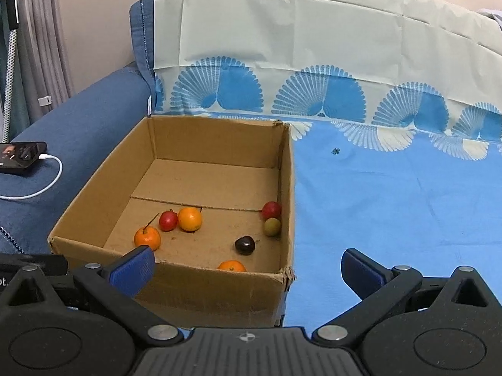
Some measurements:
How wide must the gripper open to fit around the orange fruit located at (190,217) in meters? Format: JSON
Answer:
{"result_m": 0.037}
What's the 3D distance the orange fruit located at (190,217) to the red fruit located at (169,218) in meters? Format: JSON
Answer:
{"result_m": 0.035}
